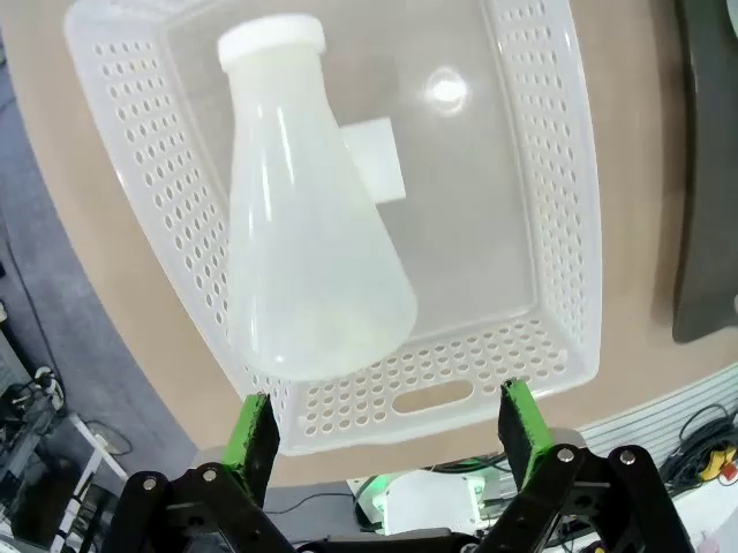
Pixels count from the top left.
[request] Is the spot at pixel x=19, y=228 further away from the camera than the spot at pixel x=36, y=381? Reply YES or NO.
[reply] NO
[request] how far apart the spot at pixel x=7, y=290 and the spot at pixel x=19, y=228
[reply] around 33.8 centimetres
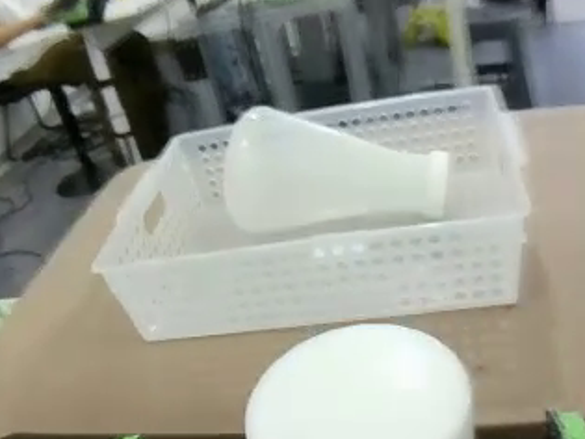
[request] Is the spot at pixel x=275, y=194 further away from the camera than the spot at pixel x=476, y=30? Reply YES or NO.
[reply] NO
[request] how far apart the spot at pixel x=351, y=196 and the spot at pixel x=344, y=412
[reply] around 37.8 centimetres
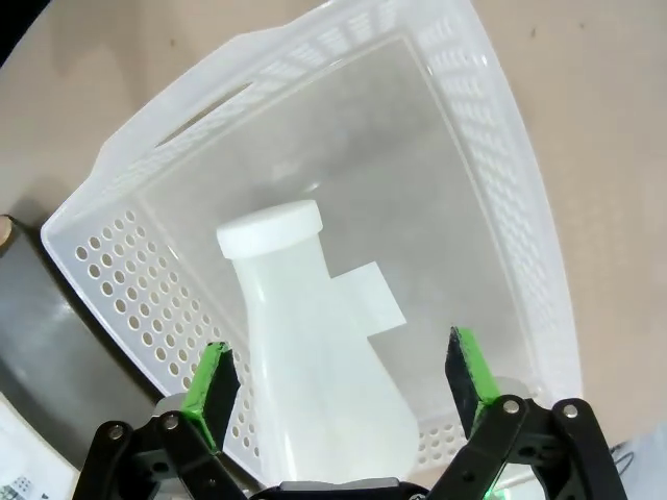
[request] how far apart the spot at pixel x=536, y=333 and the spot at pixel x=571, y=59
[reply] around 17.5 centimetres
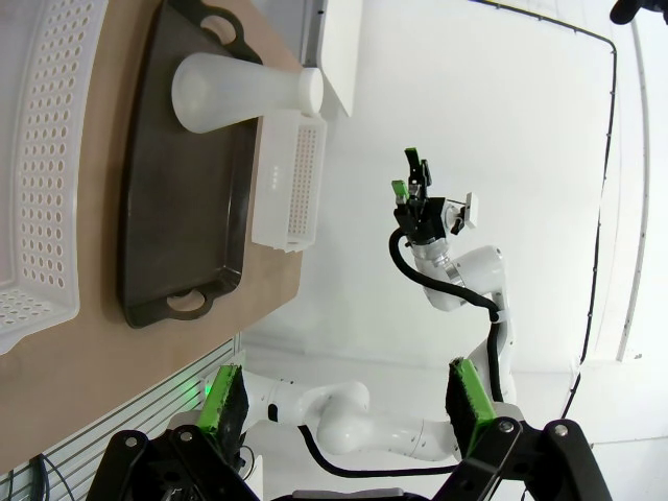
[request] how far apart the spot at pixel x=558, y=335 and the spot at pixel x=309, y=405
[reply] around 129.5 centimetres
